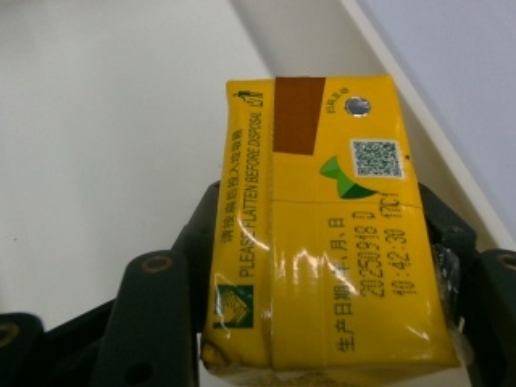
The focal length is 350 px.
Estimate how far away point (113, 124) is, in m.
0.194
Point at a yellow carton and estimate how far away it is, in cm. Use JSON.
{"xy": [324, 308], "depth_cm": 6.7}
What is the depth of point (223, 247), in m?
0.073
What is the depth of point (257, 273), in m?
0.070
